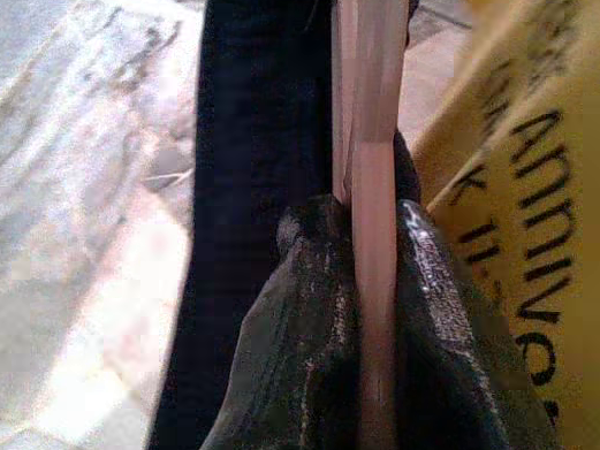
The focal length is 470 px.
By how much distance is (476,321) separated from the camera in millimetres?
60

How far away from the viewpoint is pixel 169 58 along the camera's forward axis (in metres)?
1.03

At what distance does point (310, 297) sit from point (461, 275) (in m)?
0.02

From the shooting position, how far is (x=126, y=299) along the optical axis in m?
0.78

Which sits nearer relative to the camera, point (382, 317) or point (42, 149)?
point (382, 317)

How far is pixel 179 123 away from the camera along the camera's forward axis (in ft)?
3.11

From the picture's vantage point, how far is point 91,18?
1054mm

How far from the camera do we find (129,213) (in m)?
0.85

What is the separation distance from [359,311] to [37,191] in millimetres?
909

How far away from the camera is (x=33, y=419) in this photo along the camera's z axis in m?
0.69

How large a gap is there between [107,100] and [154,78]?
108mm

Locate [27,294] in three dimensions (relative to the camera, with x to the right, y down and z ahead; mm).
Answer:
(-425, 107, 763)

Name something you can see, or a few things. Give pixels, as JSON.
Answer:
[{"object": "pale pink hanger", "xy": [369, 103]}]

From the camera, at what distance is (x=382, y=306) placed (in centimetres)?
6.7

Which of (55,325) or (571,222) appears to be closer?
(571,222)

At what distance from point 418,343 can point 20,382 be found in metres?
0.80

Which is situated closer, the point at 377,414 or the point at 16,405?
the point at 377,414

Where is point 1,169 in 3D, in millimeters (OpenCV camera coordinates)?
(-526, -99, 855)
